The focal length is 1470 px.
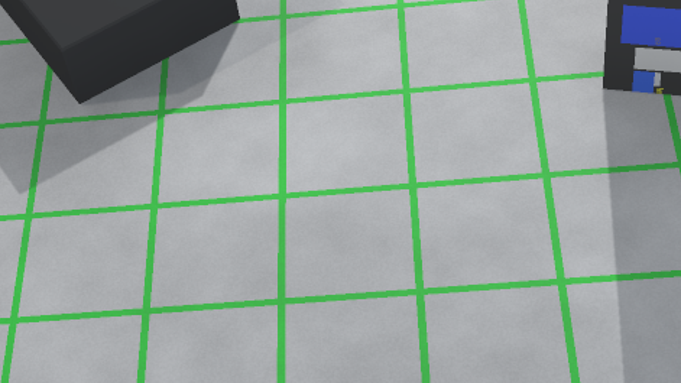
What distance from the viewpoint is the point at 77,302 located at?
480mm

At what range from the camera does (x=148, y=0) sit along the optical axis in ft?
1.74

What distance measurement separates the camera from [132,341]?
0.47 metres

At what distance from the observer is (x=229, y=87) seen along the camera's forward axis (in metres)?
0.54

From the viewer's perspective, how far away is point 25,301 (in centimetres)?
48.2

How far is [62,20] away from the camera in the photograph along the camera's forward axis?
0.53 m

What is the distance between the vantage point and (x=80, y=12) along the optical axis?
52.8 centimetres

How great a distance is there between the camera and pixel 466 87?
525 millimetres

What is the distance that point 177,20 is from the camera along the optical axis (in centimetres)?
54.0
